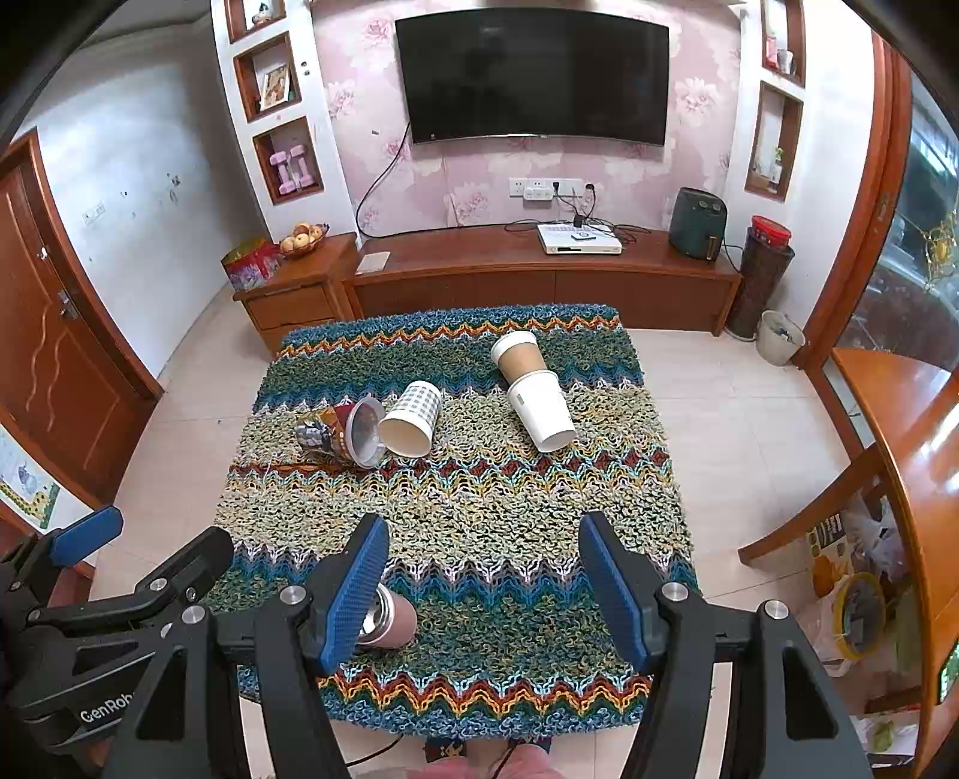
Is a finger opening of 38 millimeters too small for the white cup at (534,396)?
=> Yes.
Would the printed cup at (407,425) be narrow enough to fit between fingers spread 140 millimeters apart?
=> Yes.
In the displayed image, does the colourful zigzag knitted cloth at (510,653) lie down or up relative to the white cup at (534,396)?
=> Down.
